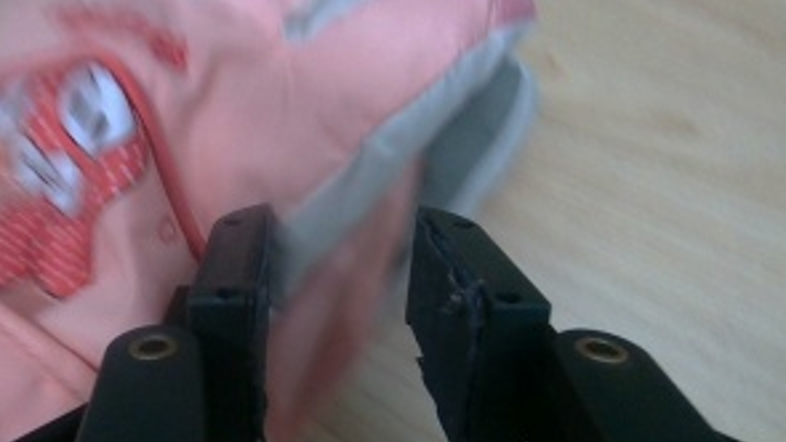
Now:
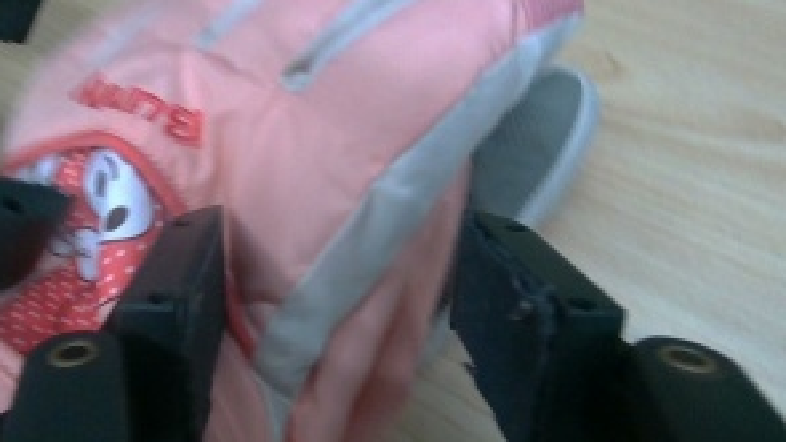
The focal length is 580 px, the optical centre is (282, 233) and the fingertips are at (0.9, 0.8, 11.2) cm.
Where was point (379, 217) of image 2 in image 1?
[365, 170]
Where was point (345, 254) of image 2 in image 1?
[331, 200]
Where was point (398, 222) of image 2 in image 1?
[378, 178]
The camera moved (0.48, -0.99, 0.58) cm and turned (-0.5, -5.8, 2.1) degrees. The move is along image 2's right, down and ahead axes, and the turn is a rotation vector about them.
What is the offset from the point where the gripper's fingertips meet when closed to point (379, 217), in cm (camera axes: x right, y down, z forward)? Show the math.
In image 1: (365, 170)
Lens distortion: small
Corrected for the turn = (365, 170) rotated by (0.5, 5.8, -2.1) degrees = (424, 159)
Shift in y = 159 - 217 = -58 px
Pixels from centre = 159 - 233 = -74 px
Depth = (focal length · move down - pixels from centre · move ahead) / shift = (580 · (-0.99) - (-74) · 0.58) / (-58) = (-574.2 - (-42.92)) / (-58) = -531.28 / (-58) = 9.2 cm
Right of the camera = (x - centre x) · depth / focal length = (379 - 282) · 9.2 / 580 = 1.5 cm
Down from the camera = (y - centre y) · depth / focal length = (217 - 233) · 9.2 / 580 = -0.3 cm
From the fingertips = (right, down, depth) - fingertips = (1.5, -0.3, 9.2) - (0.9, 0.8, 11.2) = (0.6, -1.1, -2.0) cm
Would the fingertips close on that exact spot? maybe
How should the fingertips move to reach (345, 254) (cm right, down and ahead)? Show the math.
In image 1: (331, 200)
Lens distortion: small
Corrected for the turn = (331, 200) rotated by (0.5, 5.8, -2.1) degrees = (390, 192)
Shift in y = 192 - 254 = -62 px
Pixels from centre = 192 - 233 = -41 px
Depth = (focal length · move down - pixels from centre · move ahead) / shift = (580 · (-0.99) - (-41) · 0.58) / (-62) = (-574.2 - (-23.78)) / (-62) = -550.42 / (-62) = 8.9 cm
Right of the camera = (x - centre x) · depth / focal length = (345 - 282) · 8.9 / 580 = 1.0 cm
Down from the camera = (y - centre y) · depth / focal length = (254 - 233) · 8.9 / 580 = 0.3 cm
From the fingertips = (right, down, depth) - fingertips = (1.0, 0.3, 8.9) - (0.9, 0.8, 11.2) = (0.1, -0.5, -2.3) cm
Would the fingertips close on that exact spot? maybe
